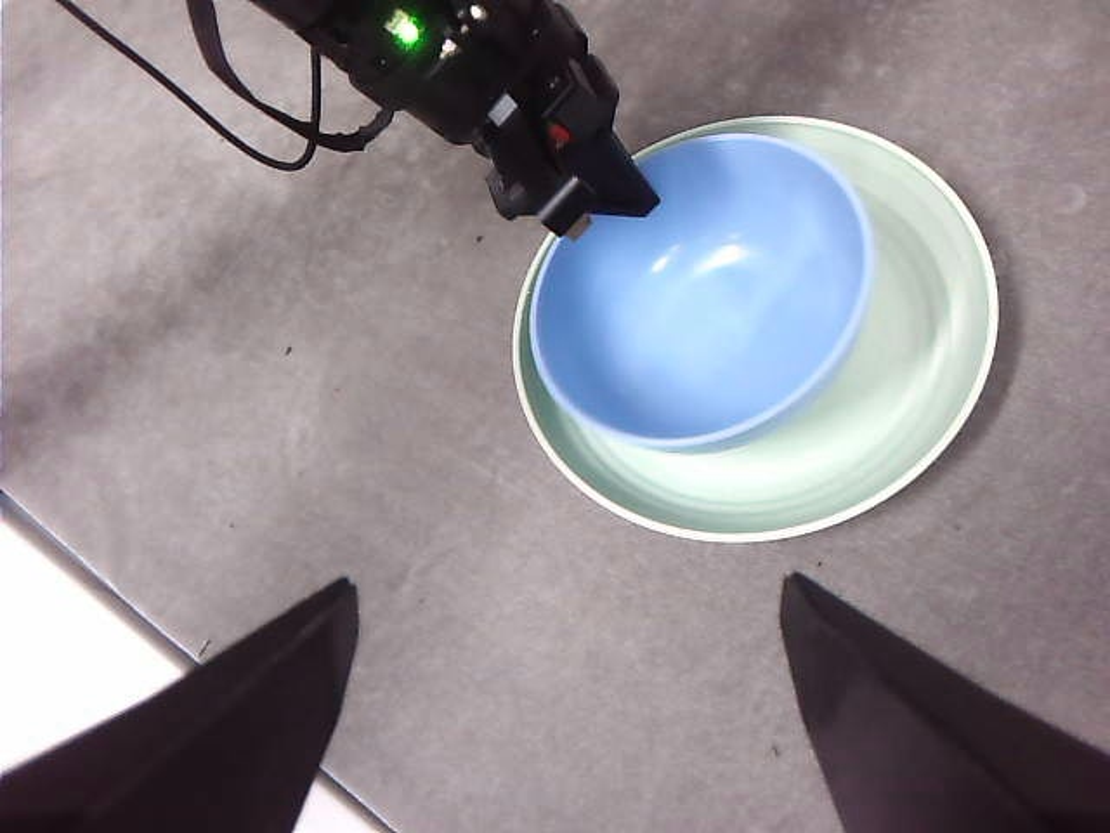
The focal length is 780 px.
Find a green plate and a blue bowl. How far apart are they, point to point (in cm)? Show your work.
Green plate: at (907, 389), depth ≈ 32.3 cm
Blue bowl: at (691, 321), depth ≈ 36.0 cm
Gap across the image ≈ 8.9 cm
Depth gap = 36.0 - 32.3 = 3.7 cm
Straight-line distance = √(gap across the image² + depth gap²) = √(8.9² + 3.7²) = 9.6 cm
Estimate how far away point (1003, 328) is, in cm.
32.7
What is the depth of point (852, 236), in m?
0.31
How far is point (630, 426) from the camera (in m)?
0.33
